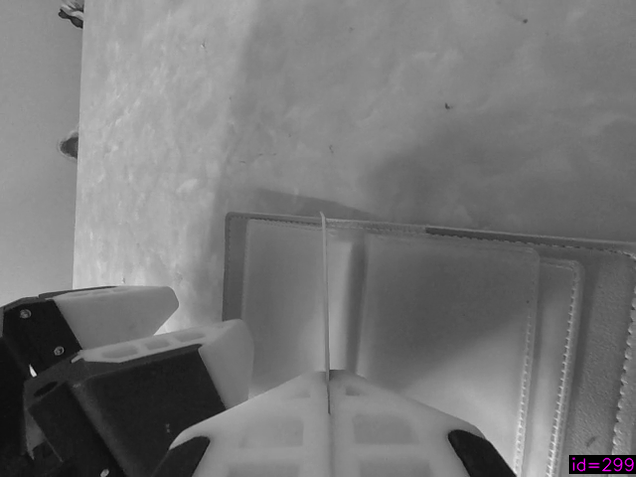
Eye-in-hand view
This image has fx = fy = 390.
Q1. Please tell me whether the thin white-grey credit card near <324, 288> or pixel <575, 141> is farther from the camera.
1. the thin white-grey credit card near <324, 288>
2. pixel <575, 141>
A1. 1.

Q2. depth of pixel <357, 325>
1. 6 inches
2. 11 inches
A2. 1.

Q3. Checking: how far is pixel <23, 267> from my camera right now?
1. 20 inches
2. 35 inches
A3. 1.

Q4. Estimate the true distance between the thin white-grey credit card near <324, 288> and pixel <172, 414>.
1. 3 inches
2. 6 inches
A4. 1.

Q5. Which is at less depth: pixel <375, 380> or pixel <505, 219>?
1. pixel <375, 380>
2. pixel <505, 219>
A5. 2.

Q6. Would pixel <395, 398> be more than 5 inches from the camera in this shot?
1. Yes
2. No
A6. 2.

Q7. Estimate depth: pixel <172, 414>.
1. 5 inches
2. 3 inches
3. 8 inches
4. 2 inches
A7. 1.

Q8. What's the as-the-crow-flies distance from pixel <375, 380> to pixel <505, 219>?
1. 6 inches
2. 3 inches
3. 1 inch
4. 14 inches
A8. 2.

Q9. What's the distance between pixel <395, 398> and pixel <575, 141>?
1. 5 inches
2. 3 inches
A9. 2.

